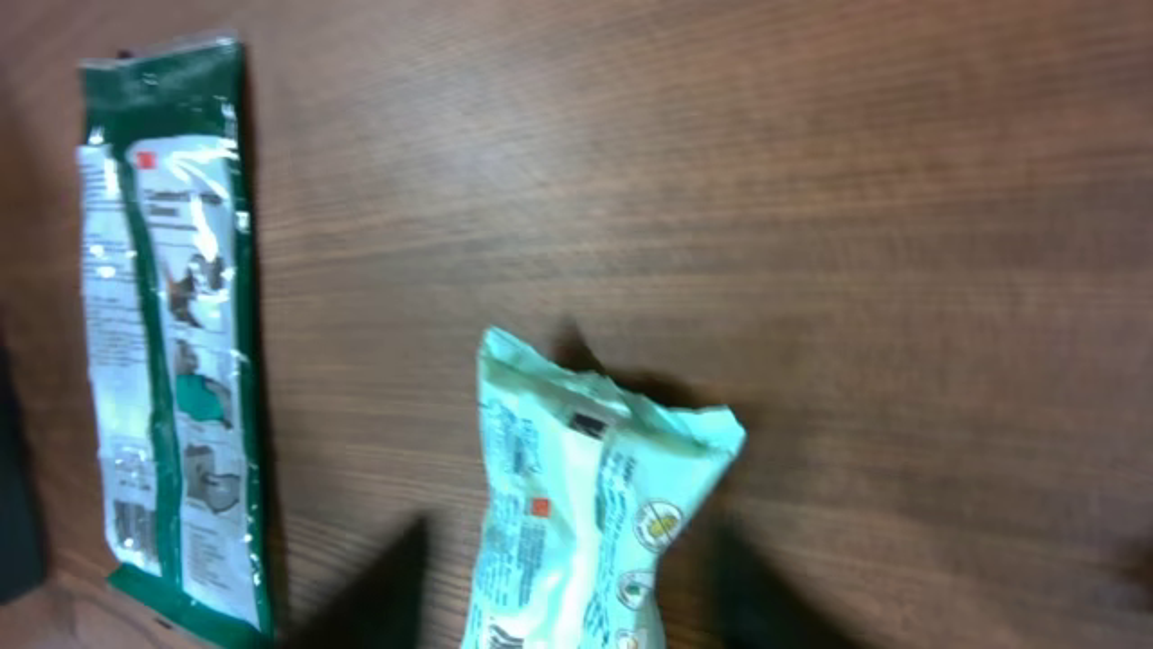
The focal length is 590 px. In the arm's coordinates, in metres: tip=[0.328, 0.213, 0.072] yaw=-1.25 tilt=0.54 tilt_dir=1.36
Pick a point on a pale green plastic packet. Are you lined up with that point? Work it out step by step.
Pale green plastic packet: at (606, 462)
Where the gripper would land: (687, 422)
Offset right in the image ≈ -0.015 m
Offset up in the image ≈ -0.008 m
Image right, in the arm's axes = (cos(yaw), sin(yaw)) = (cos(-1.25), sin(-1.25)) = (0.315, -0.949)
Image up, in the arm's axes = (-sin(yaw), cos(yaw)) = (0.949, 0.315)
Move = offset right × image right + offset up × image up = -0.015 × (0.315, -0.949) + (-0.008) × (0.949, 0.315) = (-0.012, 0.012) m
Goal = tip + move = (0.328, 0.213) + (-0.012, 0.012) = (0.316, 0.225) m
Length of the move = √((-0.012)² + 0.012²) = 0.017 m
Lined up (within 0.02 m)? 0.017 < 0.02, so yes
